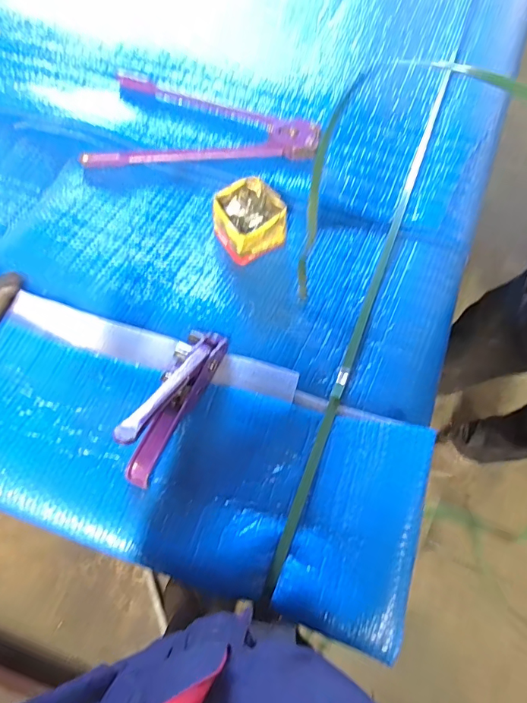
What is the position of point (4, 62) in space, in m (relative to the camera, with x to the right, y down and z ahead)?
(-0.575, -0.643, 0.976)

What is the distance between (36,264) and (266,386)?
470 millimetres

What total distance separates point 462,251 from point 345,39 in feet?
2.09

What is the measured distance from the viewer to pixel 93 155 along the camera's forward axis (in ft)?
2.92

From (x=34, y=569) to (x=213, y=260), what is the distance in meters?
1.04

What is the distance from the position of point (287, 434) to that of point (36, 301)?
1.595ft

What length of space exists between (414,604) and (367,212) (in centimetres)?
103.3

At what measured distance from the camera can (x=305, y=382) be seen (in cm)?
70.6

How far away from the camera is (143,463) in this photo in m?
0.61

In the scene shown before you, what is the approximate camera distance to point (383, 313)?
0.76m

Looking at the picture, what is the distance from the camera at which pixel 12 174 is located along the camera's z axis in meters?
0.88

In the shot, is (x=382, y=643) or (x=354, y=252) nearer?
(x=382, y=643)

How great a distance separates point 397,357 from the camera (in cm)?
72.7

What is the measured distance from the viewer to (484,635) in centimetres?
110.4

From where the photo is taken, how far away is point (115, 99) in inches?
37.19

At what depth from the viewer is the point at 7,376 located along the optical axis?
682 millimetres

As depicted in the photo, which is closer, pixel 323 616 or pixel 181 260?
pixel 323 616

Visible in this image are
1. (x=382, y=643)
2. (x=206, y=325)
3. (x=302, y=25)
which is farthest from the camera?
(x=302, y=25)

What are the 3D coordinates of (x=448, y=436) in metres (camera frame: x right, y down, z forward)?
(0.566, 0.259, 1.342)

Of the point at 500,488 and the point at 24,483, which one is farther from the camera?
the point at 500,488

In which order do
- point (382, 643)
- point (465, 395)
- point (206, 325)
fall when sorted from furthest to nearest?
point (465, 395)
point (206, 325)
point (382, 643)

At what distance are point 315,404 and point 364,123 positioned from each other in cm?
65.0

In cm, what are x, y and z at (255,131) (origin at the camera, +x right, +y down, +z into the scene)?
(-1.7, -46.2, 92.2)
